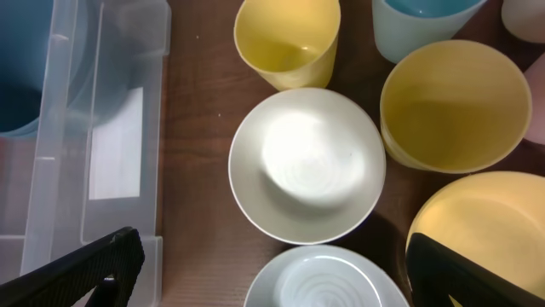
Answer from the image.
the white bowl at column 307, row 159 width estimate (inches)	4.6
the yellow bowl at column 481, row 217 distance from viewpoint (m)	0.208
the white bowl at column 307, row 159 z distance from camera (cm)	25.2
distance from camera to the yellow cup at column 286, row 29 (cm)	24.2
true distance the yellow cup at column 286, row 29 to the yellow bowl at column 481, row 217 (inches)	8.6
